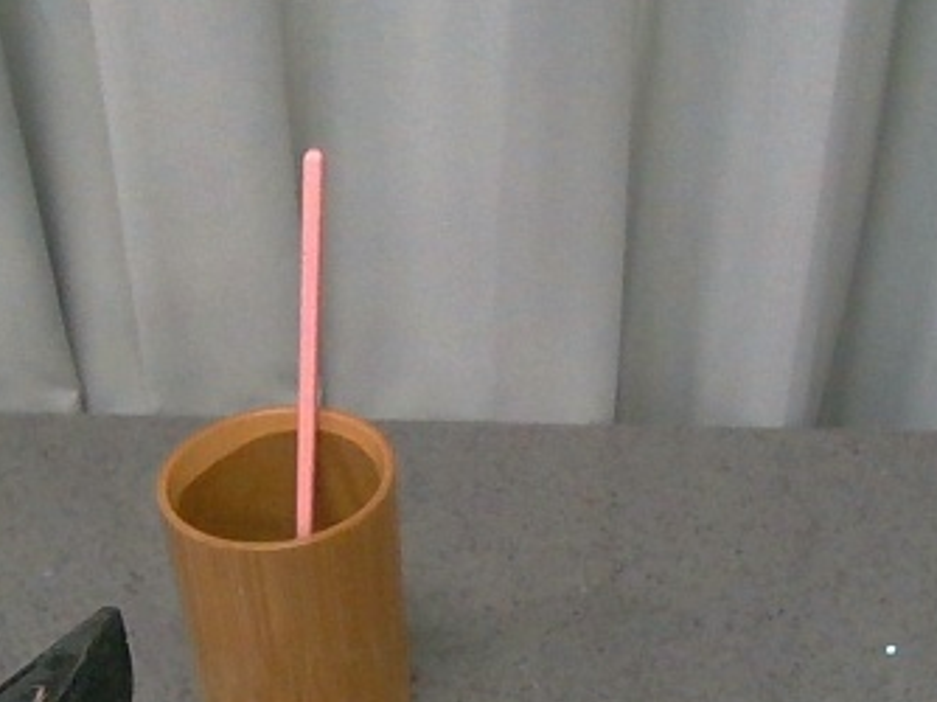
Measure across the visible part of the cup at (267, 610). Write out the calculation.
Physical size ~ 7.5 cm
Endpoints: (187, 617), (402, 601)
Size in pixels = sqrt((402 - 187)**2 + (617 - 601)**2) = 216 px
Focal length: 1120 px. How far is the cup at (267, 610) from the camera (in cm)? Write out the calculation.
Depth = focal length * physical size / size in pixels = 1120 * 7.5 / 216 = 38.9 cm
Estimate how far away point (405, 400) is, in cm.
66.5
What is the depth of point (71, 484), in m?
0.597
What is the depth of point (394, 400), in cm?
66.7
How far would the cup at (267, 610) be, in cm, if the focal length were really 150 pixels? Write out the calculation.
Depth = focal length * physical size / size in pixels = 150 * 7.5 / 216 = 5.2 cm
